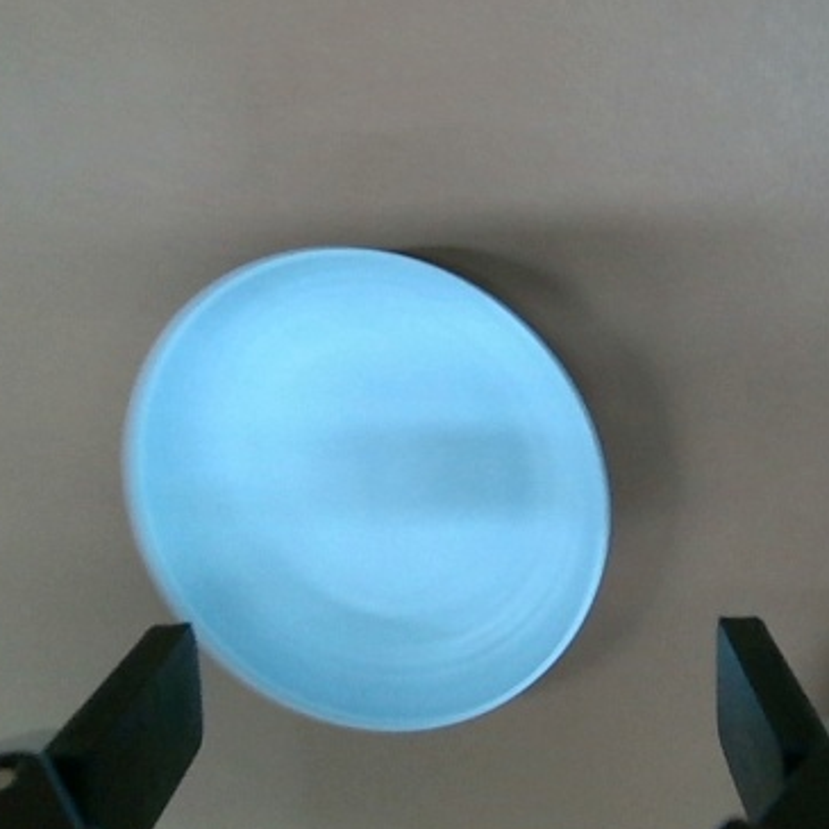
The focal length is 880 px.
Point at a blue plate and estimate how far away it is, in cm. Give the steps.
Location: (371, 507)
Opposite edges: (187, 307), (547, 667)
Apparent size = sqrt((547 - 187)^2 + (667 - 307)^2) = 509 px
Real size: about 20.0 cm
Distance from the camera = focal length * real size / apparent size = 880 * 20.0 / 509 = 34.6 cm
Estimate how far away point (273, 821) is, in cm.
40.9
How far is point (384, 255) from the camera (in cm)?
33.6
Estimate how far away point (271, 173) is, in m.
0.357
